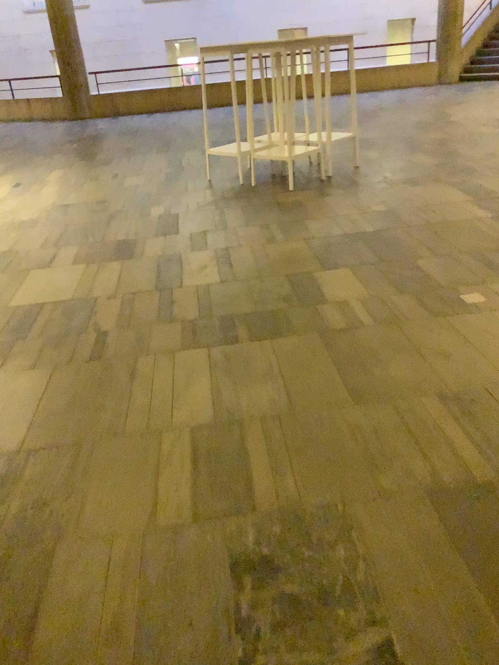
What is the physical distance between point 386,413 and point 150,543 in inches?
35.7

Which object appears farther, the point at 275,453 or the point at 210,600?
the point at 275,453

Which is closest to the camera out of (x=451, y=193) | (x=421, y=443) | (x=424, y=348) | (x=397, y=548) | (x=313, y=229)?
(x=397, y=548)

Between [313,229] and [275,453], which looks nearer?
[275,453]

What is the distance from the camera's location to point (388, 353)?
2.35 m

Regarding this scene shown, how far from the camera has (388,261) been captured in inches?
130

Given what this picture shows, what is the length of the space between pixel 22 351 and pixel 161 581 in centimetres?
159

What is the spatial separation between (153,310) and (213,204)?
82.0 inches

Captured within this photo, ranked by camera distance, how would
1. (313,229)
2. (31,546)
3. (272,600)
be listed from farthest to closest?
1. (313,229)
2. (31,546)
3. (272,600)

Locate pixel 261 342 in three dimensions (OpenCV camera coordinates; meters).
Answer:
(0.05, 0.05, 2.54)

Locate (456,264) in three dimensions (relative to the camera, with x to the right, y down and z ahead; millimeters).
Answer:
(1152, -379, 3182)

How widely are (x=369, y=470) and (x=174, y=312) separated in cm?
149

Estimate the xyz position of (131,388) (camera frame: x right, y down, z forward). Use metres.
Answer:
(-0.47, 0.22, 2.29)

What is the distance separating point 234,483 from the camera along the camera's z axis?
1.73 m

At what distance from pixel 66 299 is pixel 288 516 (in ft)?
6.84

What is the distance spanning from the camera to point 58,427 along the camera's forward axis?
2.08 m

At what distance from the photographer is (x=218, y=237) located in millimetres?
3988

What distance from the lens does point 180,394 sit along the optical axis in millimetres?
2219

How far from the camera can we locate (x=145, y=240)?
4083 mm

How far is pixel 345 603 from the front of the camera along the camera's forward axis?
133 centimetres

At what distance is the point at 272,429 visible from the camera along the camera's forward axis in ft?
6.42

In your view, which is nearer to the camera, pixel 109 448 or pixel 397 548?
pixel 397 548

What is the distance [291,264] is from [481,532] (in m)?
2.16
